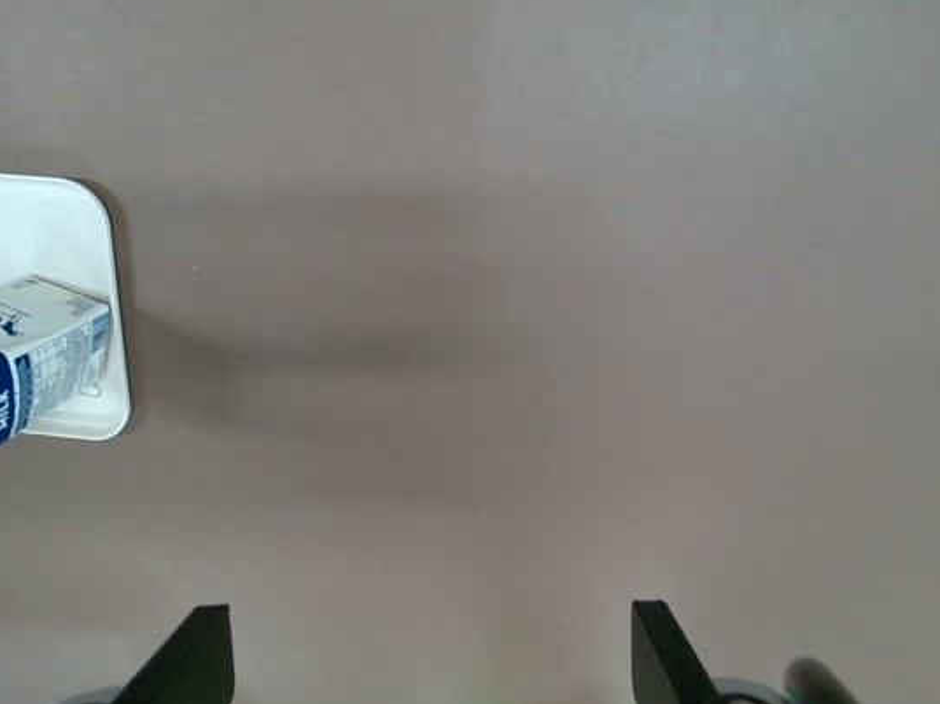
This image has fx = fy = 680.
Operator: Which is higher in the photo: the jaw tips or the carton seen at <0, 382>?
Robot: In the photo, the carton seen at <0, 382> appears higher than the jaw tips.
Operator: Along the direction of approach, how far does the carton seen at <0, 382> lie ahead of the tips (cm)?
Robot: 27.7 centimetres in the pointing direction.
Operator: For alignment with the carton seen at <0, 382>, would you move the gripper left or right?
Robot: Pretty sure it's left.
